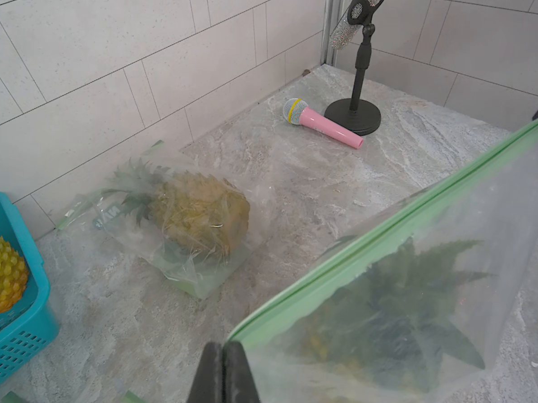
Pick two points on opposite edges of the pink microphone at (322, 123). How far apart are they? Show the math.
Actual size ≈ 17.3 cm
Edge pixels: (284, 105), (361, 143)
Size in the image = √((361 − 284)² + (143 − 105)²) = 86 px
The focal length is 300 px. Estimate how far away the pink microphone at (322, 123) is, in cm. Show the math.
Depth = focal length × actual size ÷ size in the image = 300 × 17.3 ÷ 86 = 60.3 cm
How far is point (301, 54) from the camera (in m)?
0.787
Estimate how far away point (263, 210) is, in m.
0.497
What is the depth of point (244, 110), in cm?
72.2
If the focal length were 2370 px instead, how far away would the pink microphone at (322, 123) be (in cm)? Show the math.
Depth = focal length × actual size ÷ size in the image = 2370 × 17.3 ÷ 86 = 476.8 cm
